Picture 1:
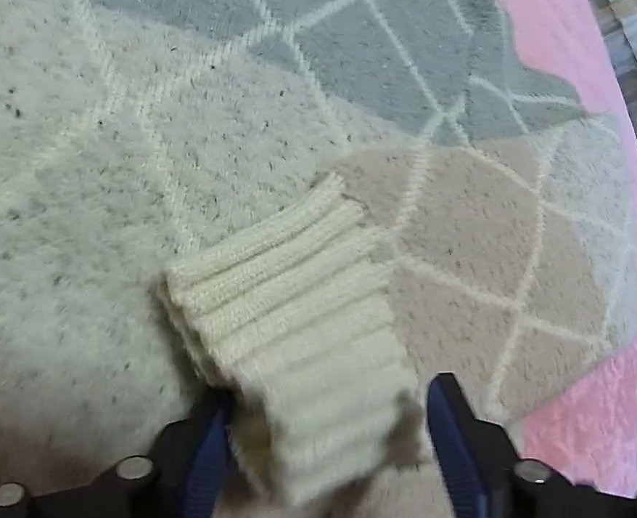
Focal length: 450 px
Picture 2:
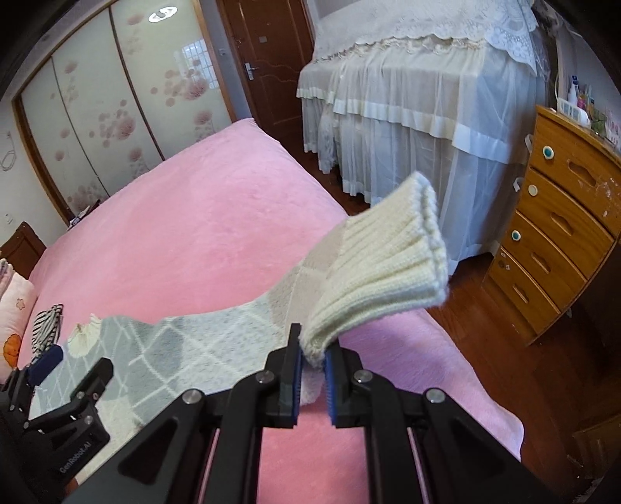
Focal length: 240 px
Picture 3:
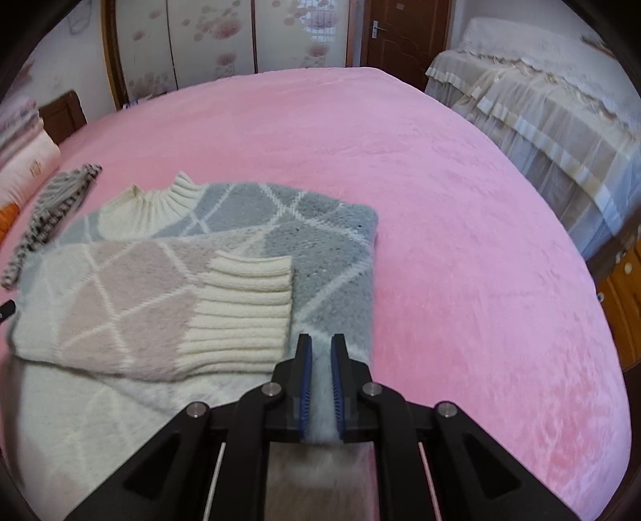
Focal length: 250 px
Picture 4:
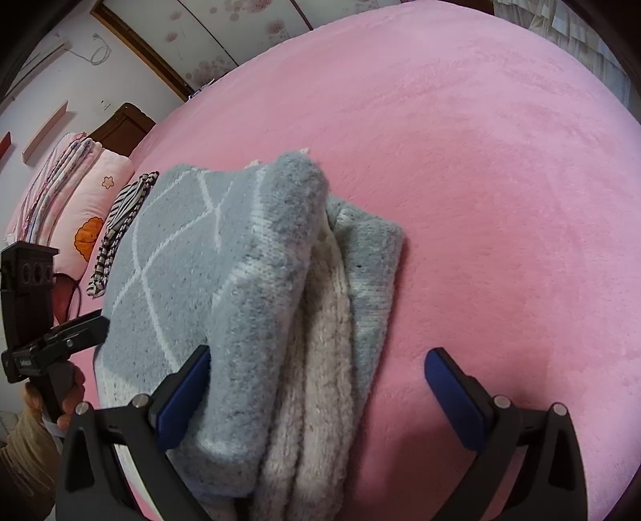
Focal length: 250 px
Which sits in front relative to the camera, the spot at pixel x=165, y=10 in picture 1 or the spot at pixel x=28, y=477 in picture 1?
The spot at pixel x=28, y=477 in picture 1.
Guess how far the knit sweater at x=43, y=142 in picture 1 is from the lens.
92 millimeters.
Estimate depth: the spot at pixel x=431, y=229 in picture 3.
202 millimeters.
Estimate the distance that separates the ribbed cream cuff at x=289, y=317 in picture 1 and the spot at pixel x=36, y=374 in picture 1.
63 millimeters.
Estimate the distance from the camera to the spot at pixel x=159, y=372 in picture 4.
101 millimeters.
